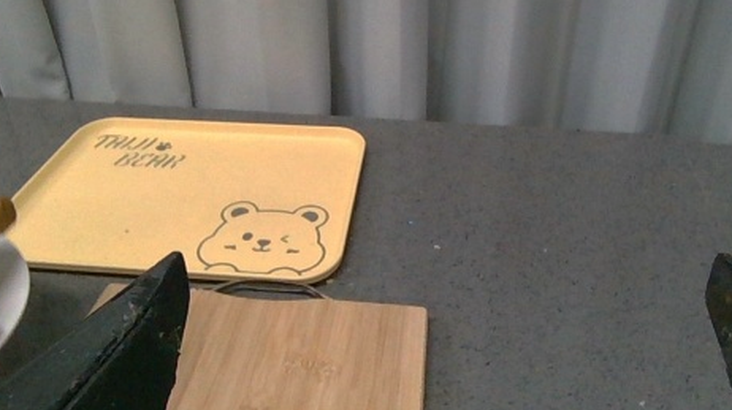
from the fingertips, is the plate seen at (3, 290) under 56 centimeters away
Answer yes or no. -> Yes.
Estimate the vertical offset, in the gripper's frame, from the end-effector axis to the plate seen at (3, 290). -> Down by 22.1 centimeters.
